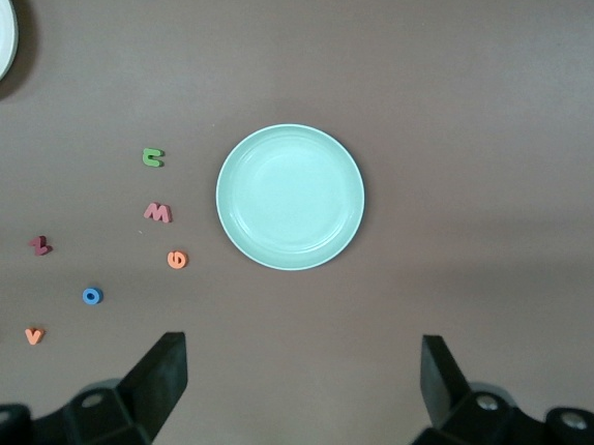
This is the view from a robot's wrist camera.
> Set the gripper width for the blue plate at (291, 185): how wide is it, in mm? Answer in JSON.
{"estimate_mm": 197}
